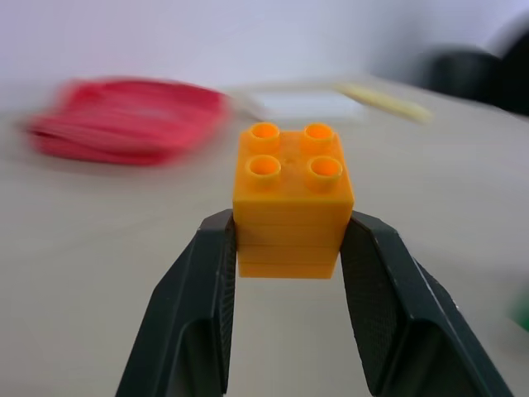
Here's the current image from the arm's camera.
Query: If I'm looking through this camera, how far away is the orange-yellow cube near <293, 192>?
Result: 8.6 centimeters
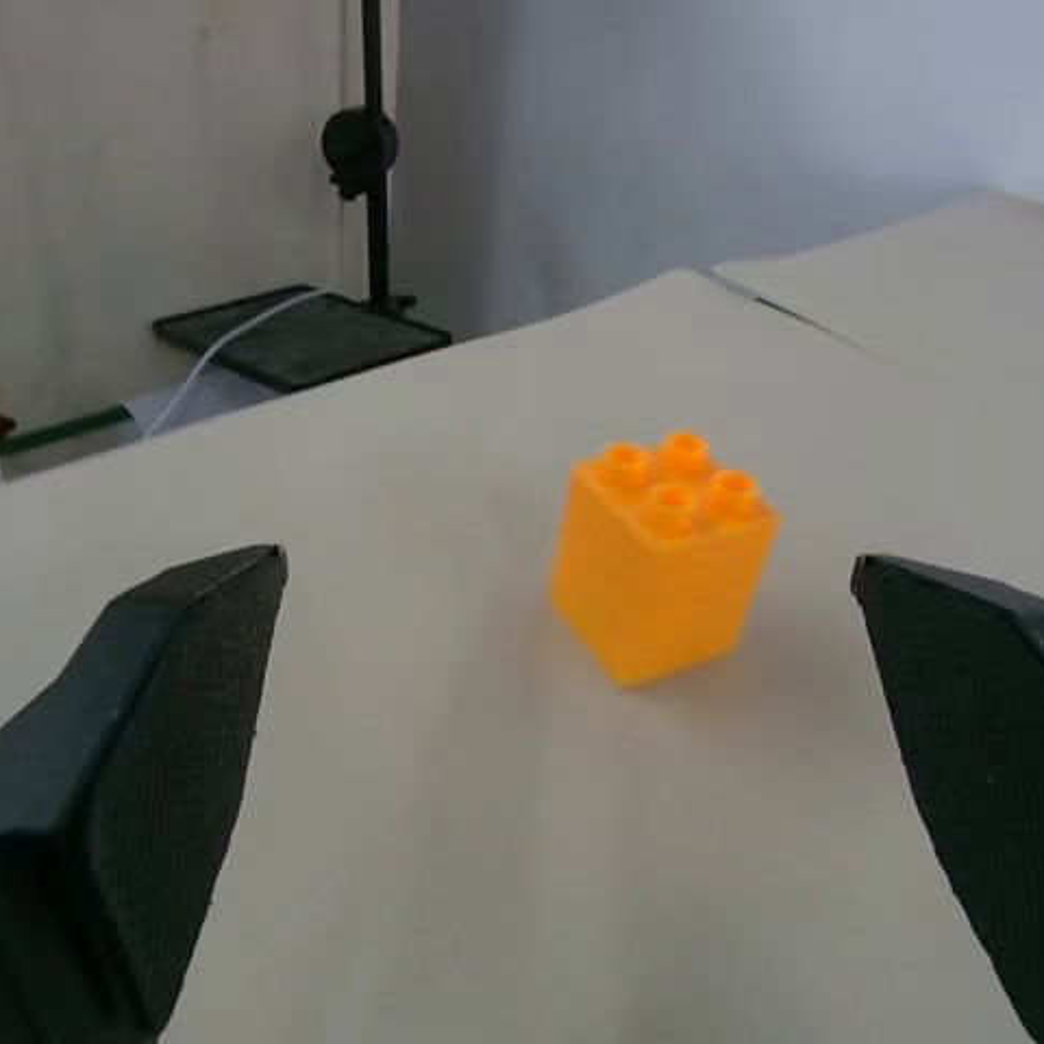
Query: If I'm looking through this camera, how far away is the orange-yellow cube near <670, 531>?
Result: 18.0 centimeters
